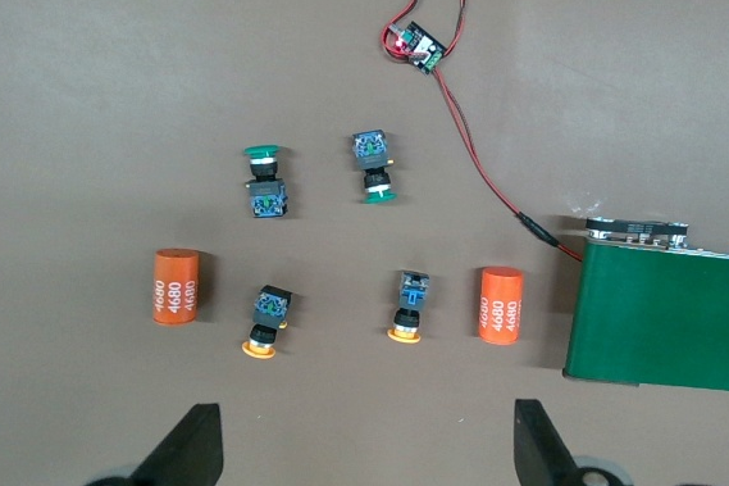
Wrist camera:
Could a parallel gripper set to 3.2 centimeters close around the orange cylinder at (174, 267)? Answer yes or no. No
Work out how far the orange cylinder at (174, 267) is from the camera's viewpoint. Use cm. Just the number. 54.6
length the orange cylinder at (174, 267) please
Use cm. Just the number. 8.4
